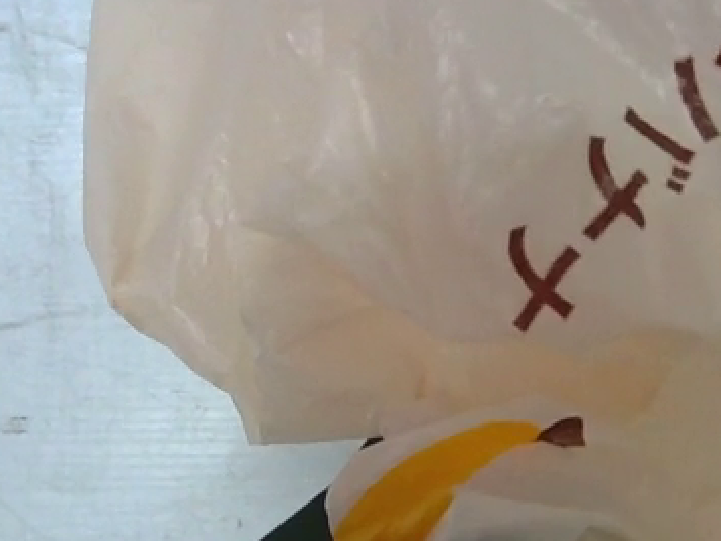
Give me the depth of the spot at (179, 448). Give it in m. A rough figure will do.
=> 0.28 m
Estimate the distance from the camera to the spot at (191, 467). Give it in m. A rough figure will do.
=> 0.28 m
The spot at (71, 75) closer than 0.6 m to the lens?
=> yep
